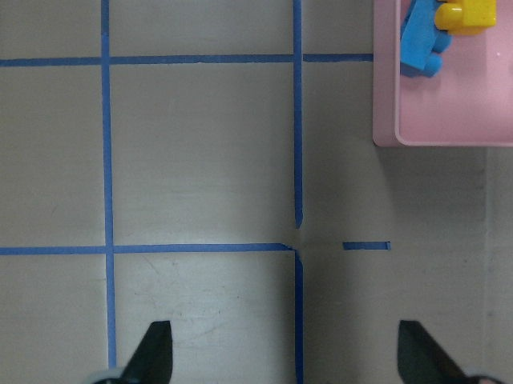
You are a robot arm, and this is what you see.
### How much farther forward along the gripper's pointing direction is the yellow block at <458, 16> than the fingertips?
0.268 meters

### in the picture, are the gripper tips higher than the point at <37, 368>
yes

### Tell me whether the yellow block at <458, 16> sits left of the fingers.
no

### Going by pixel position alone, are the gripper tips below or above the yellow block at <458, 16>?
below

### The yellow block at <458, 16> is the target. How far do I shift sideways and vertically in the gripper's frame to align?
right: 0.207 meters and up: 0.225 meters

